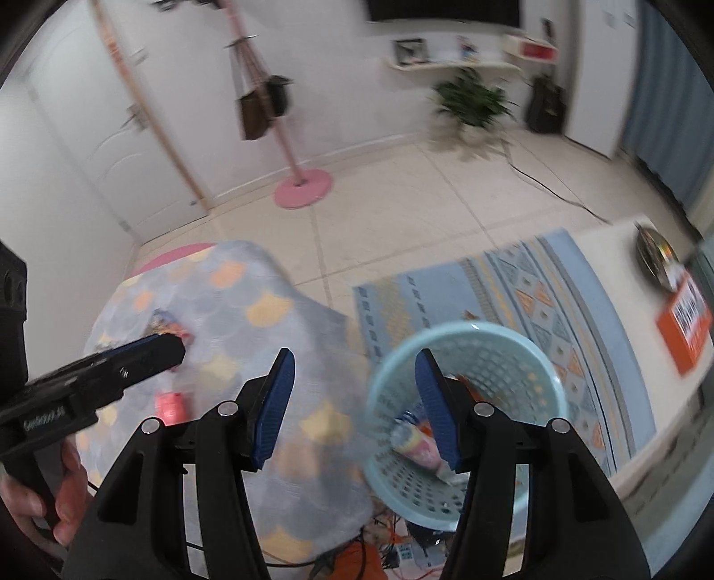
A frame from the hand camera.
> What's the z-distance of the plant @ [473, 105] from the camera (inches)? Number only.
49.8
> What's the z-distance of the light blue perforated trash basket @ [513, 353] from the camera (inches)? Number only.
12.9
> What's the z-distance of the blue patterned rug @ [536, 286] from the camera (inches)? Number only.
23.9
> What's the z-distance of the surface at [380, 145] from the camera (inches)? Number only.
66.0
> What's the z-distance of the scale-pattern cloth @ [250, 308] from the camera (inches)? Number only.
12.4
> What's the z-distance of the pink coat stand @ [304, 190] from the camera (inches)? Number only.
62.1
